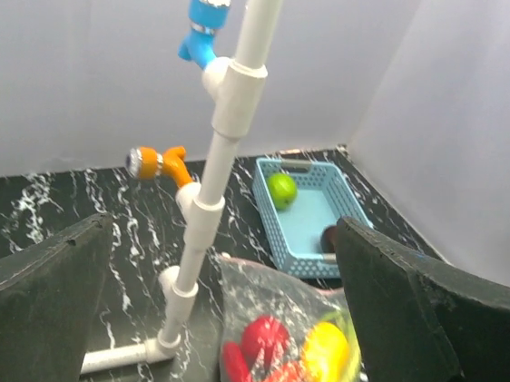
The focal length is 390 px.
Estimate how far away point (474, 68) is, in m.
0.856
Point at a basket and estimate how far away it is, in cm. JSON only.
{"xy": [324, 203], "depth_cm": 97.0}
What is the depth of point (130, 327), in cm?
62.5
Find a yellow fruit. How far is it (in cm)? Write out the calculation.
Location: (327, 348)
Edge pixels: (303, 350), (345, 363)
Apparent size = √((345 - 303)² + (363 - 350)²) = 44 px
Real size ≈ 6.4 cm
Distance from the camera = focal length × real size / apparent size = 390 × 6.4 / 44 = 56.7 cm
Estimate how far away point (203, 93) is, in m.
0.890
